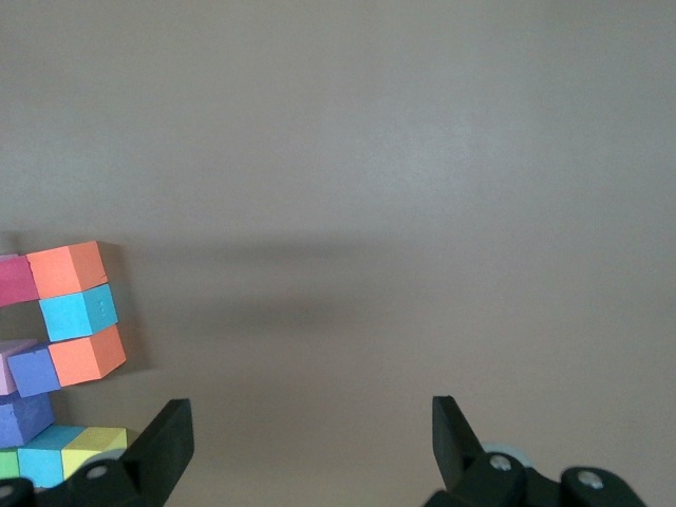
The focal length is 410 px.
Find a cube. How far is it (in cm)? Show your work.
Pixel: (24, 416)
Opposite edges: (26, 397), (26, 442)
Span in the image = 442 − 397 = 45 px
Actual span ≈ 6.1 cm
Distance from the camera = focal length × actual span / span in the image = 410 × 6.1 / 45 = 55.6 cm
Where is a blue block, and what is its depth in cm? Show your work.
Pixel: (80, 314)
Opposite edges: (74, 294), (84, 335)
Span in the image = √((84 − 74)² + (335 − 294)²) = 42 px
Actual span ≈ 5.6 cm
Distance from the camera = focal length × actual span / span in the image = 410 × 5.6 / 42 = 54.7 cm
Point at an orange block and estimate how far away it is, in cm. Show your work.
Pixel: (64, 269)
Opposite edges: (62, 246), (72, 293)
Span in the image = √((72 − 62)² + (293 − 246)²) = 48 px
Actual span ≈ 6.2 cm
Distance from the camera = focal length × actual span / span in the image = 410 × 6.2 / 48 = 53.0 cm
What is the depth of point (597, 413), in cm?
58.0
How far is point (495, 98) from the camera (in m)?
0.526
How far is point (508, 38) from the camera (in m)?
0.515
